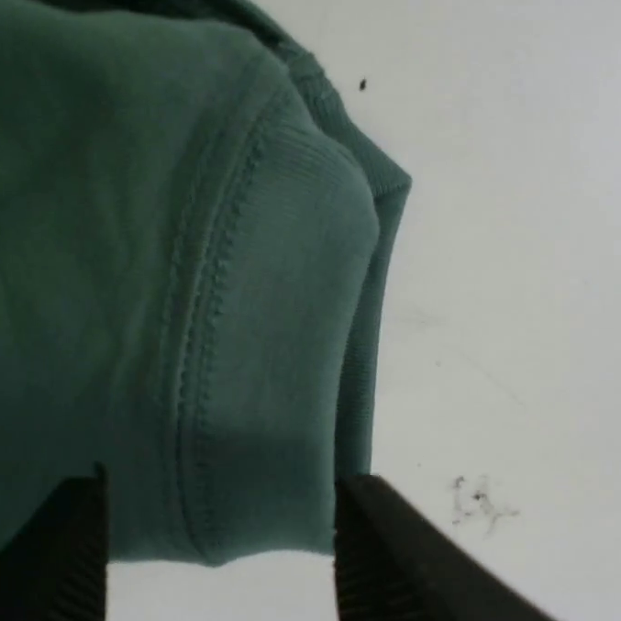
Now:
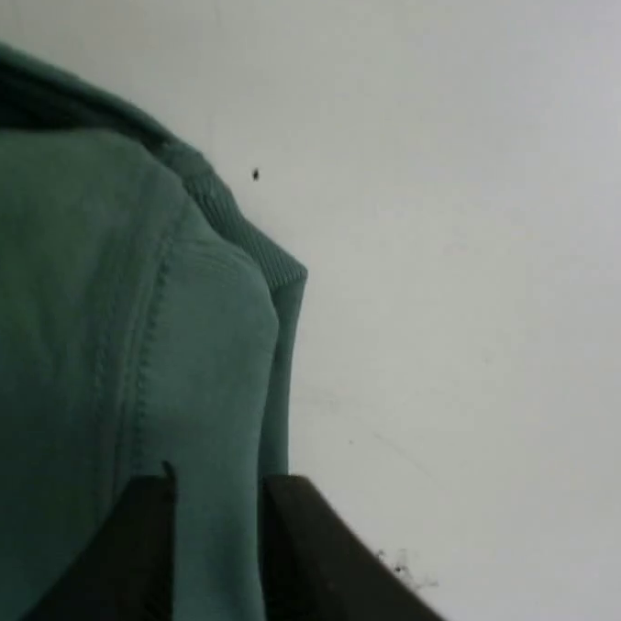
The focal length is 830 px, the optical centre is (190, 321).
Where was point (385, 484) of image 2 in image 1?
[471, 408]
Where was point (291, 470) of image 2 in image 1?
[378, 389]
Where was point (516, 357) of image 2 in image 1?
[617, 281]
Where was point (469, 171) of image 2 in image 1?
[583, 84]
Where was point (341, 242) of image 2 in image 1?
[446, 155]
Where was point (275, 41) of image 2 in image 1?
out of view
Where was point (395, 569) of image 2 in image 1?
[475, 495]
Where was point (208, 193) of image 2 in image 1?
[319, 94]
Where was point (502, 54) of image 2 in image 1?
out of view
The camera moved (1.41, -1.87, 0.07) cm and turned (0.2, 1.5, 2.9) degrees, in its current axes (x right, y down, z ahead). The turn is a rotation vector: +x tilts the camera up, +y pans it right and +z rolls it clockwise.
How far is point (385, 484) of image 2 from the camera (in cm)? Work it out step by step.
In image 1: (471, 408)
Lens distortion: small
With the camera's turn undone = (471, 408) rotated by (-0.2, -1.5, -2.9) degrees = (451, 397)
Shift in y = 397 - 484 = -87 px
Pixels from centre = 397 - 321 = 76 px
Depth = (focal length * move down - pixels from centre * move ahead) / shift = (830 * (-1.87) - 76 * 0.07) / (-87) = (-1552.1 - 5.32) / (-87) = -1557.42 / (-87) = 17.9 cm
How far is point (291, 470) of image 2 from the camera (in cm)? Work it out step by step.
In image 1: (378, 389)
Lens distortion: small
With the camera's turn undone = (378, 389) rotated by (-0.2, -1.5, -2.9) degrees = (359, 383)
Shift in y = 383 - 470 = -87 px
Pixels from centre = 383 - 321 = 62 px
Depth = (focal length * move down - pixels from centre * move ahead) / shift = (830 * (-1.87) - 62 * 0.07) / (-87) = (-1552.1 - 4.34) / (-87) = -1556.44 / (-87) = 17.9 cm
